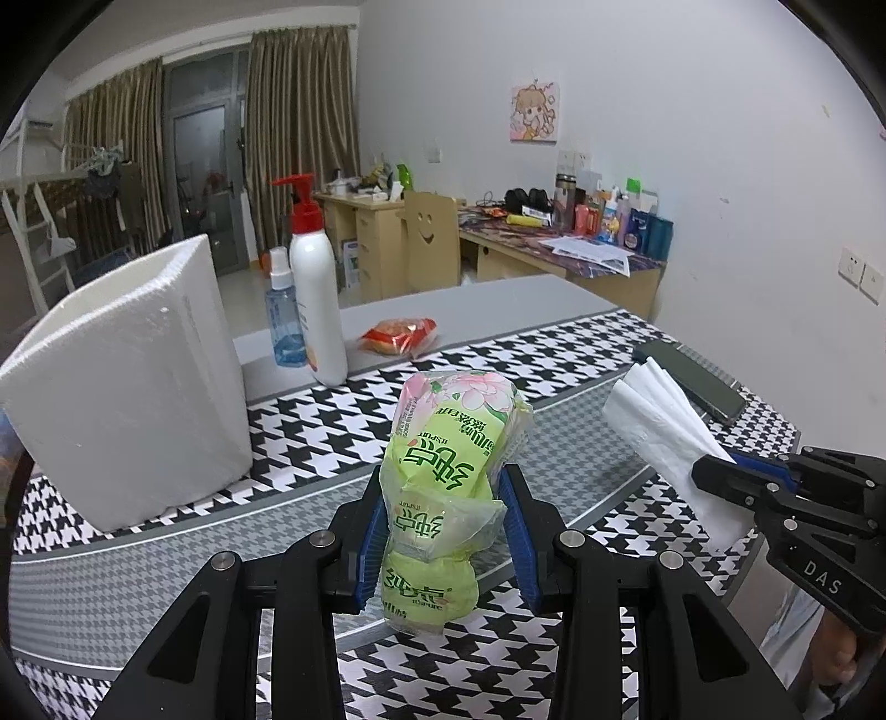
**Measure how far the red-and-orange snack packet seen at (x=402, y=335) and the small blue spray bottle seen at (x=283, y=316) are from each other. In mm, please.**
Approximately 129 millimetres

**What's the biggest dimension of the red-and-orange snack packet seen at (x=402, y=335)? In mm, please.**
Approximately 80 millimetres

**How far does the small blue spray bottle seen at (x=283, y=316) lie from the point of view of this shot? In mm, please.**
Approximately 317 millimetres

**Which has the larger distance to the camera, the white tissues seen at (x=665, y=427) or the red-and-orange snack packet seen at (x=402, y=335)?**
The red-and-orange snack packet

